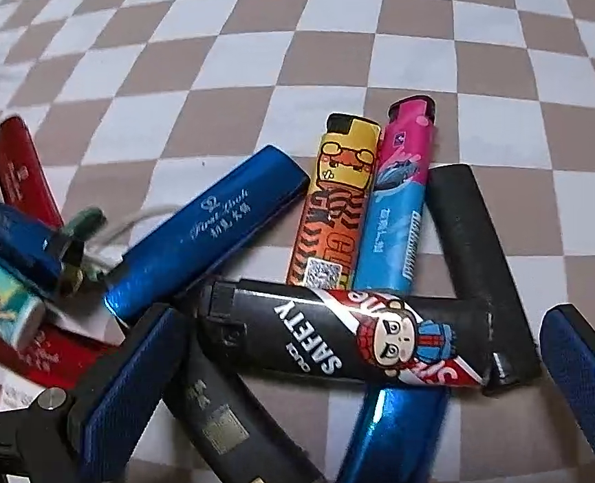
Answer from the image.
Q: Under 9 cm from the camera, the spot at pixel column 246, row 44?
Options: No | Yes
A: No
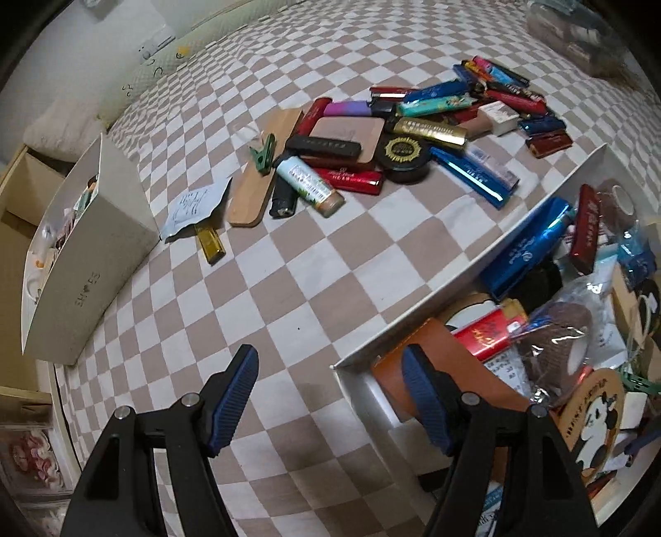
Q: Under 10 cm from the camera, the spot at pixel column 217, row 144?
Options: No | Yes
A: No
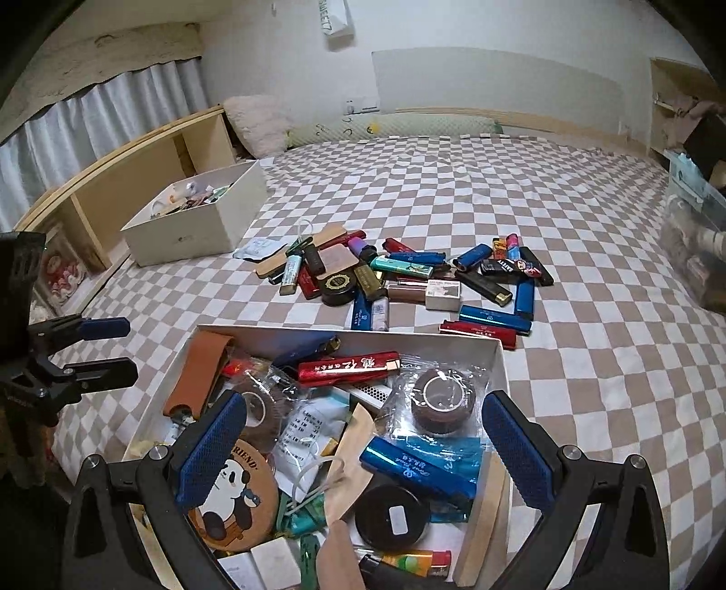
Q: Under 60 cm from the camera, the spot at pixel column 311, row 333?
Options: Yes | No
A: Yes
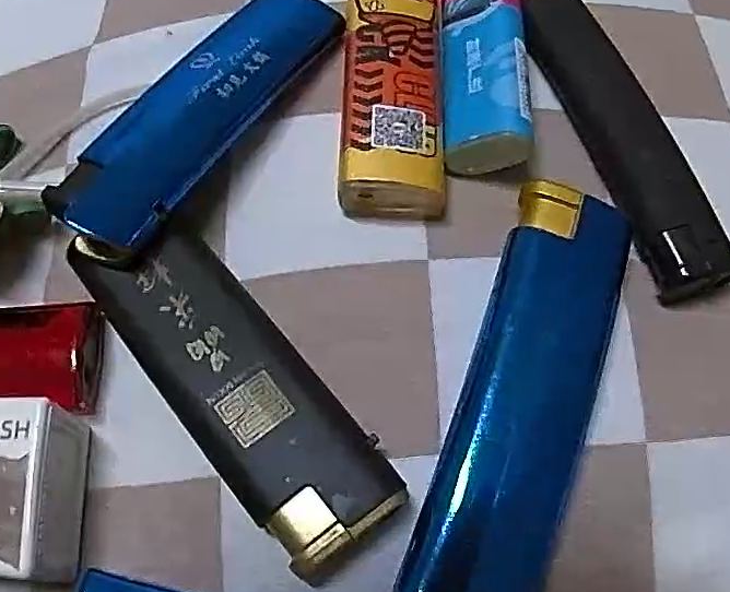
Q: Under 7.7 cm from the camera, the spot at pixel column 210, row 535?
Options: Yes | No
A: No
